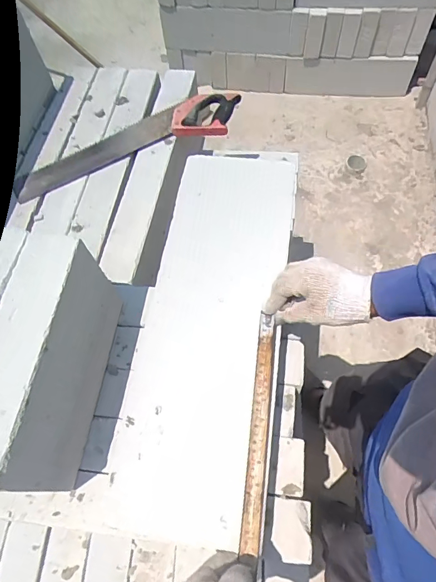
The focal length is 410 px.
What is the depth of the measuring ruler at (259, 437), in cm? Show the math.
Opposite edges: (270, 317), (249, 555)
Physical span: about 30.6 cm
Span in pixels = sqrt((270 - 249)^2 + (555 - 317)^2) = 239 px
Distance = focal length * physical span / span in pixels = 410 * 30.6 / 239 = 52.5 cm
